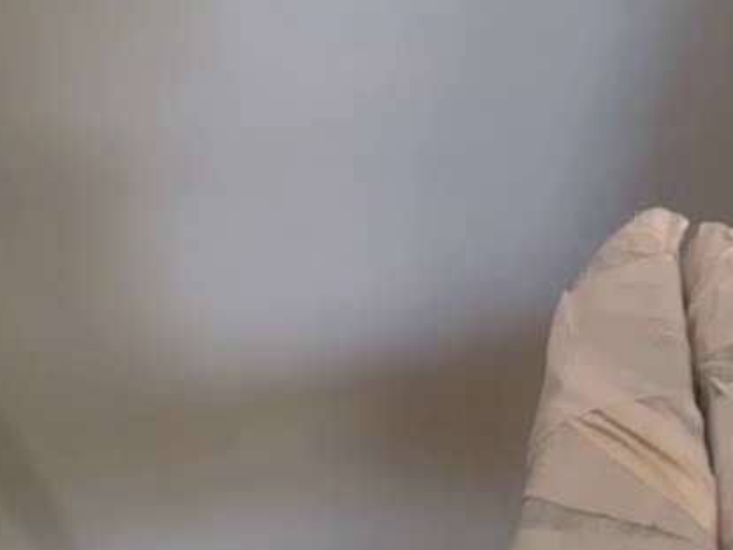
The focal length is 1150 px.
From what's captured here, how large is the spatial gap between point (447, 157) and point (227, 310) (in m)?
0.11

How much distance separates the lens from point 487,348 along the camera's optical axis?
54.6cm

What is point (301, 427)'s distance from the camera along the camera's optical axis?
0.56 m

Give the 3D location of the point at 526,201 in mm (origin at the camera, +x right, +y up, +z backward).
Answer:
(68, 31, -483)

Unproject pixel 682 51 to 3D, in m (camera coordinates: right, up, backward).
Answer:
(0.125, 0.089, -0.443)

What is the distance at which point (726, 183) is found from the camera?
50.1 centimetres

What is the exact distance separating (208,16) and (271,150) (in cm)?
6.1

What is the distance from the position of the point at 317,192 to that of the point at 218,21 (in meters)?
0.08

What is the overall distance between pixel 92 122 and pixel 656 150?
8.79 inches

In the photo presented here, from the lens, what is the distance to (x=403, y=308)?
20.20 inches

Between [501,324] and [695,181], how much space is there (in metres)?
0.11

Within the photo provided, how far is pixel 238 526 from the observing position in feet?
1.99

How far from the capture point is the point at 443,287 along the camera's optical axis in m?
0.51

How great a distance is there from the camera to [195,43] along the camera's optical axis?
15.68 inches

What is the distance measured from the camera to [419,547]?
66.5 centimetres

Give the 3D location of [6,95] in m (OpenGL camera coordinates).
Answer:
(-0.113, 0.057, -0.398)

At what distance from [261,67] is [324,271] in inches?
4.12

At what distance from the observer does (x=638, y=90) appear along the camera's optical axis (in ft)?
1.48
